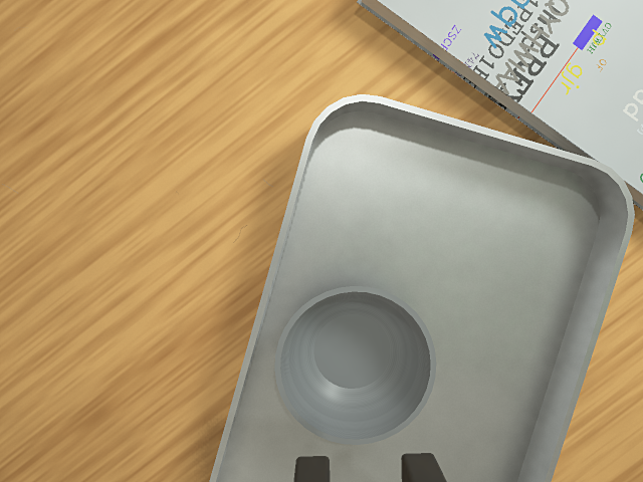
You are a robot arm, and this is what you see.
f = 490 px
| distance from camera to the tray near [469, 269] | 28.5 centimeters |
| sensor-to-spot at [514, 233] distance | 28.4 centimeters |
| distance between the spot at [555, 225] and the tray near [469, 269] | 5.5 centimeters |
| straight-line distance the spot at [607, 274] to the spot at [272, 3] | 23.6 centimeters |
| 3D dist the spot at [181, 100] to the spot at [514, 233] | 20.5 centimeters |
